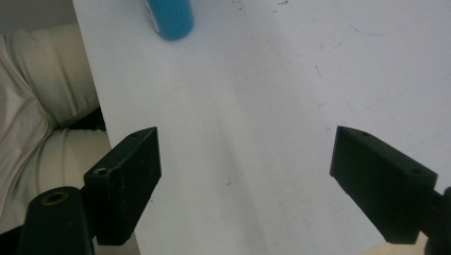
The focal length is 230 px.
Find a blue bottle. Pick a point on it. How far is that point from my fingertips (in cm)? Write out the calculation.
Where the fingertips would meet: pixel (243, 140), depth ~ 11.2 cm
Blue bottle: pixel (168, 13), depth ~ 22.1 cm
Ahead = object depth - fingertip depth = 22.1 - 11.2 = 10.9 cm
Right of the fingertips ~ -6.3 cm
Down from the fingertips ~ -11.6 cm
Distance = sqrt(ahead**2 + right**2 + down**2) = sqrt(10.9**2 + (-6.3)**2 + (-11.6)**2) = 17.1 cm
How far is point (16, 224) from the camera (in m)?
0.30
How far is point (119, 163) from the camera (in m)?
0.07
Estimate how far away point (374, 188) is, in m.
0.08
